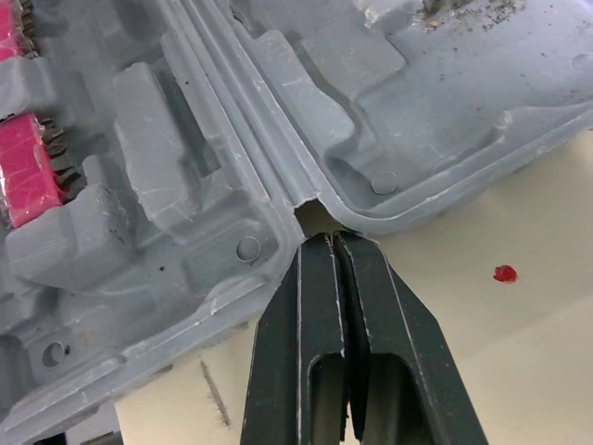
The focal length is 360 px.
The distance from the camera to the spot at pixel (524,332) comes out to 9.7 centimeters.
Of the spot at pixel (422,214) and the spot at pixel (38,23), the more distant from the viewpoint is the spot at pixel (38,23).
Of the spot at pixel (114,76) and the spot at pixel (574,40), the more distant from the viewpoint is the spot at pixel (114,76).
